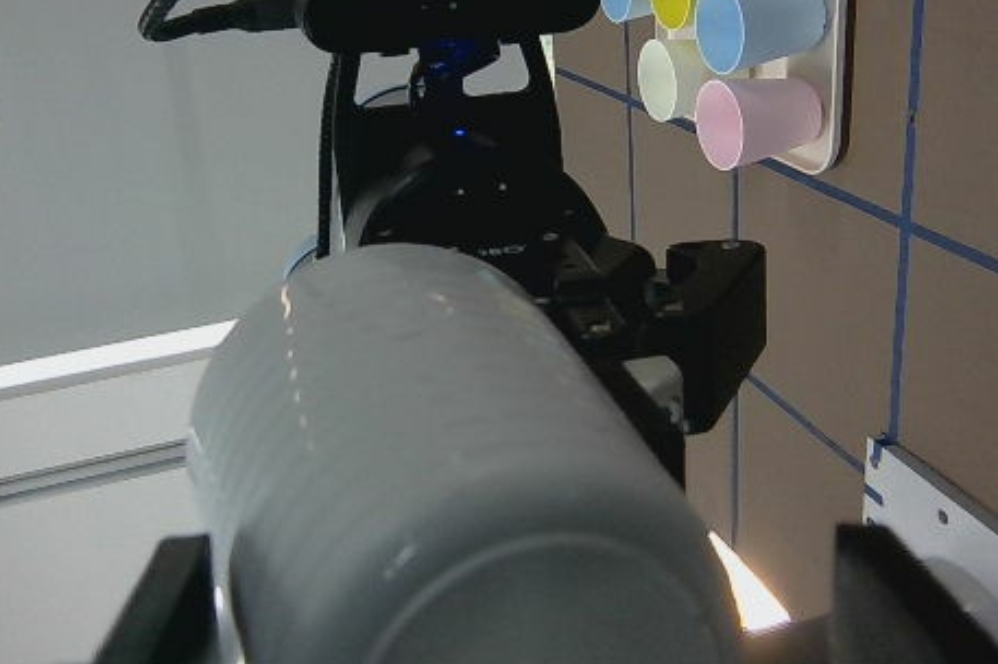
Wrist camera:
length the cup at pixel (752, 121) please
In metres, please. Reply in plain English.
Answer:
I'd put the cup at pixel (752, 121) at 0.101 meters.
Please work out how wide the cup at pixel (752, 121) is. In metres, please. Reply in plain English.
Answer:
0.068 meters, roughly.
